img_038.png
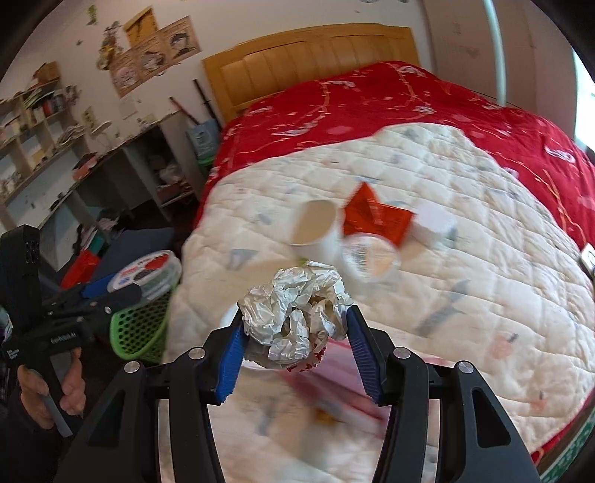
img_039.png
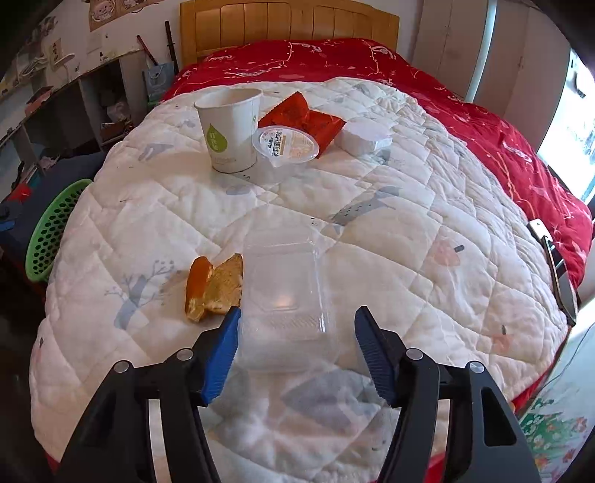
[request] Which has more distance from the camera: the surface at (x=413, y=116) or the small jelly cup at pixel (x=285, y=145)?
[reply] surface at (x=413, y=116)
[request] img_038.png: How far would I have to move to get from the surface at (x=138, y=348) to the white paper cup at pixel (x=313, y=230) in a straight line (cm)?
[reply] 58.6
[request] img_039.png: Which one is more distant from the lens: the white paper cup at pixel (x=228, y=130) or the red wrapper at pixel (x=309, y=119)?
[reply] red wrapper
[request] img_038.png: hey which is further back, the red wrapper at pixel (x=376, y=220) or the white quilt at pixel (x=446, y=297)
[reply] red wrapper
